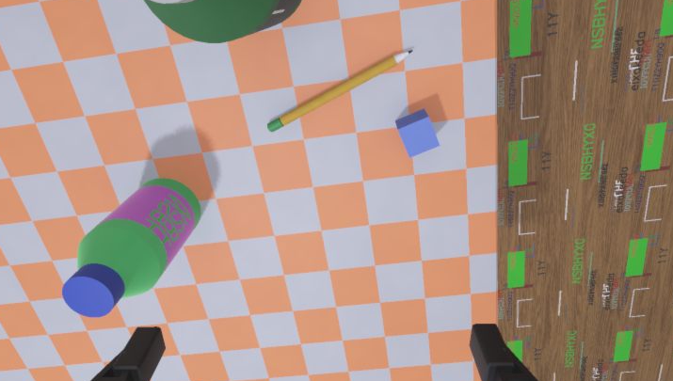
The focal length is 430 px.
[INFO] the cube near <417, 133> camera depth: 296 millimeters
[INFO] the pen near <337, 91> depth (from camera): 303 millimeters
[INFO] camera range to the surface at <647, 236>: 1029 millimeters
[INFO] camera depth of the surface at <157, 113>: 324 millimeters
[INFO] distance from the cube near <417, 133> to the surface at <552, 30>: 724 millimeters
